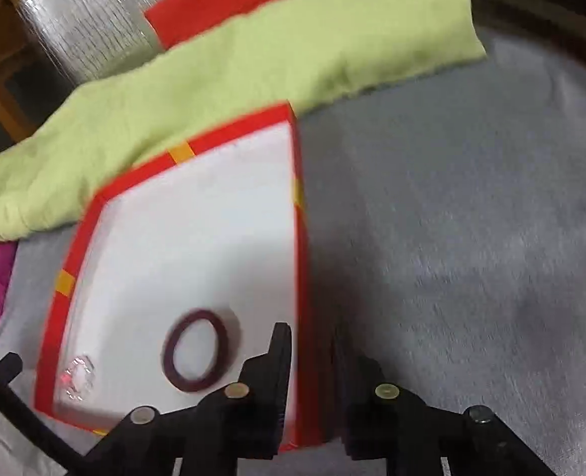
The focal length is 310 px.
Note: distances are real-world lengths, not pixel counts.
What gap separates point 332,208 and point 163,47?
0.815 m

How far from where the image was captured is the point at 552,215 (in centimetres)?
14.2

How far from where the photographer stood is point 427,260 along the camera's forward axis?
0.529 ft

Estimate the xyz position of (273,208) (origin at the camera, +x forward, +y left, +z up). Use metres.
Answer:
(0.219, 0.014, 0.021)

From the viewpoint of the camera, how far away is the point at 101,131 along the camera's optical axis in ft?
1.009

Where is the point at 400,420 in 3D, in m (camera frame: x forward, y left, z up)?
(0.063, -0.026, -0.045)

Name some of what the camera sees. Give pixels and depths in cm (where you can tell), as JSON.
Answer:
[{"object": "pink bead bracelet", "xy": [77, 377]}, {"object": "red-rimmed white tray", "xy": [61, 290], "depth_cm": 25.7}, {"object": "dark red bangle", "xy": [197, 352]}]

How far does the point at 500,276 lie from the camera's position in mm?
138

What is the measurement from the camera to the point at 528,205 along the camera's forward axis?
0.504 ft

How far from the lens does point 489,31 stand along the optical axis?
28.9 cm

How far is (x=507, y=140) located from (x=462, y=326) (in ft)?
0.516

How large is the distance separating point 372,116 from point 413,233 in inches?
5.44

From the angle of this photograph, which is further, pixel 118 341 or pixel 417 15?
pixel 417 15

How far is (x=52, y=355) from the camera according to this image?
21.7cm

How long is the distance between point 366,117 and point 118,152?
27.3cm

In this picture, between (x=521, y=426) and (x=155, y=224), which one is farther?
(x=155, y=224)

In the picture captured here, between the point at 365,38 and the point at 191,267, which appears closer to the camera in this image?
the point at 191,267

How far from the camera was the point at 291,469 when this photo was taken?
0.388 ft
